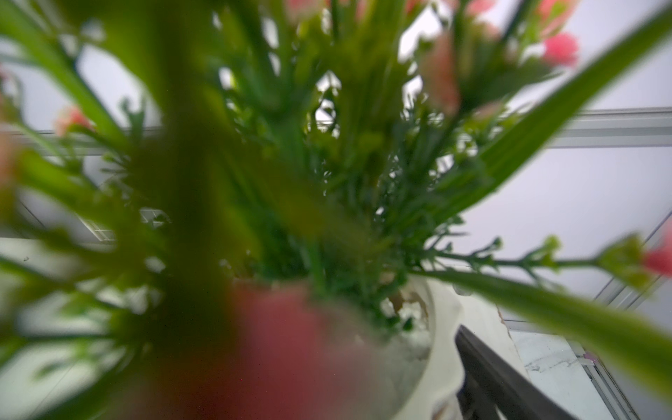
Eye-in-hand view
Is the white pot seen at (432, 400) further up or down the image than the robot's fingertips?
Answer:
Down.
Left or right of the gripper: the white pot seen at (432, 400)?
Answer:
Right.
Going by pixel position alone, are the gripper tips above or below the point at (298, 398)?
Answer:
Above.
